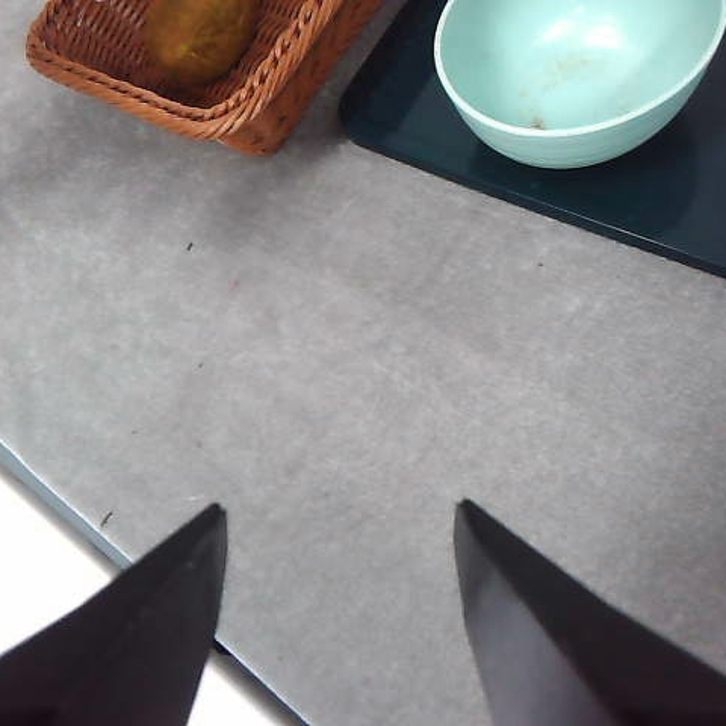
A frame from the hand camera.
If the image is split into two equal columns numbered 0 and 1 from the left, which holds the bowl at (564, 83), column 1 or column 0?
Column 1
If the dull orange-brown fruit at (195, 38) were slid left in the camera's view with the gripper held still, would the two get closer?
No
Suppose the planner flips the frame vertically. Which side, left or right, holds the dull orange-brown fruit at (195, 38)?
Left
